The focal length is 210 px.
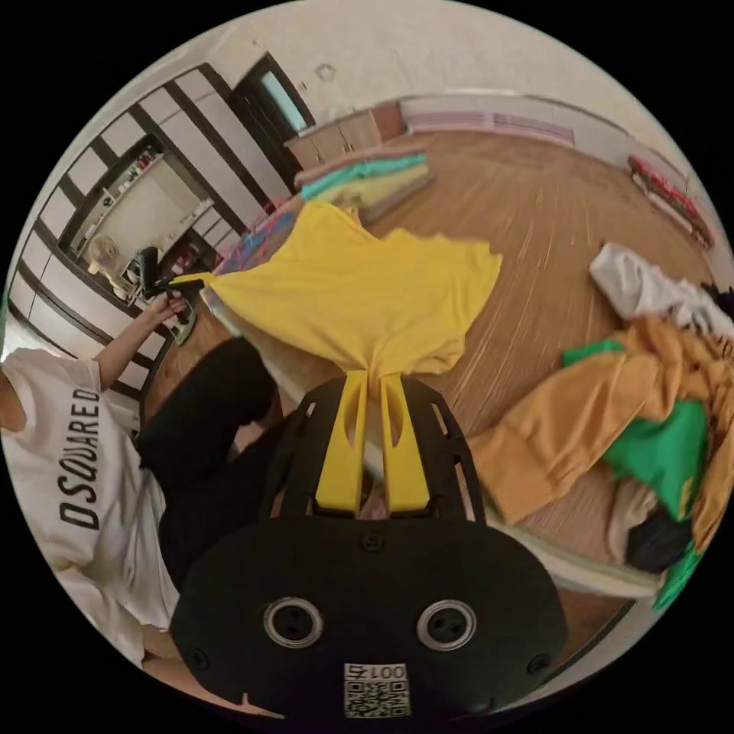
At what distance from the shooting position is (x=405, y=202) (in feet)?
1.493

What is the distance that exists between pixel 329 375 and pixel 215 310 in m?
0.557

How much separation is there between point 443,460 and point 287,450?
5.7 cm

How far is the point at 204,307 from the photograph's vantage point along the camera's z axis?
2.062 metres

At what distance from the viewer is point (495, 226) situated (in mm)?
326

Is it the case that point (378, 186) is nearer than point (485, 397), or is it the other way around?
point (485, 397)

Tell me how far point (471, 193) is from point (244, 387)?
2.310ft

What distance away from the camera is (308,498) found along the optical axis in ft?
0.193

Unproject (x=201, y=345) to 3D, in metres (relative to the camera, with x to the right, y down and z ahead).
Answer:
(-1.598, -0.276, 1.697)

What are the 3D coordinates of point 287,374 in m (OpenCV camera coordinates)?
(-0.127, 0.000, 0.326)

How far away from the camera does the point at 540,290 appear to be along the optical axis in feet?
0.806

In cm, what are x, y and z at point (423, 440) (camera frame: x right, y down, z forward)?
(2.1, 2.5, 7.7)

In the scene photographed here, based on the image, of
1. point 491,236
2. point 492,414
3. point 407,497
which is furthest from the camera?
point 491,236

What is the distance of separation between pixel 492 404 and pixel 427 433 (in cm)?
17.8

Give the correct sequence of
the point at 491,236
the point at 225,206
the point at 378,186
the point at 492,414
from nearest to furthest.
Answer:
the point at 492,414, the point at 491,236, the point at 378,186, the point at 225,206

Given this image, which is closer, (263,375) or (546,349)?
(546,349)

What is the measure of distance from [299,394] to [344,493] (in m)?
0.259

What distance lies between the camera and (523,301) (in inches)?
9.80

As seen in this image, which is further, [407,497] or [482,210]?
[482,210]

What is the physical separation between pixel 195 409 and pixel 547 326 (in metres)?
0.582

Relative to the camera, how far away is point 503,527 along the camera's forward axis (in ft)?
0.537

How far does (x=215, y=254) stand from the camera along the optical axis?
2.099 meters

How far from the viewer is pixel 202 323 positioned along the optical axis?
1903 mm
